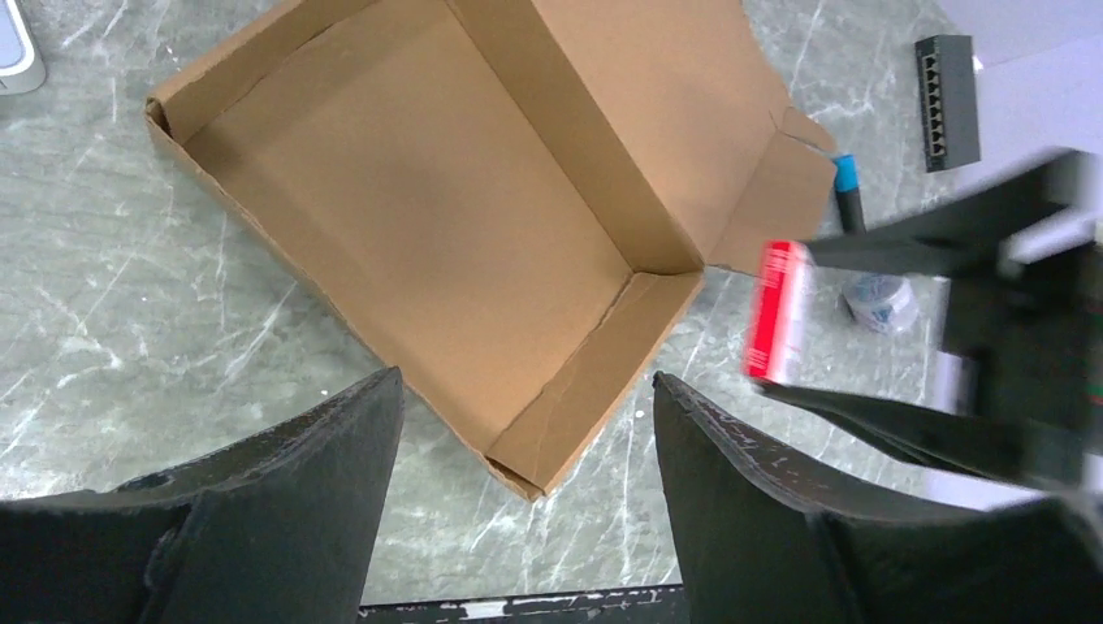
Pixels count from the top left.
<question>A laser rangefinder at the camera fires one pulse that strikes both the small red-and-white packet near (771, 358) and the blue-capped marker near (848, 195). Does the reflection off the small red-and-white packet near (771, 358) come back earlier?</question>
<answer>Yes</answer>
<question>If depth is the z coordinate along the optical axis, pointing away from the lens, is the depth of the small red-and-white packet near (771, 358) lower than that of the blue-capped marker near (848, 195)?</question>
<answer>Yes</answer>
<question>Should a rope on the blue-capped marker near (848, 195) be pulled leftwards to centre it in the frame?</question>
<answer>Yes</answer>
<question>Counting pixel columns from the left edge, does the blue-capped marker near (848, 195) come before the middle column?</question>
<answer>No</answer>
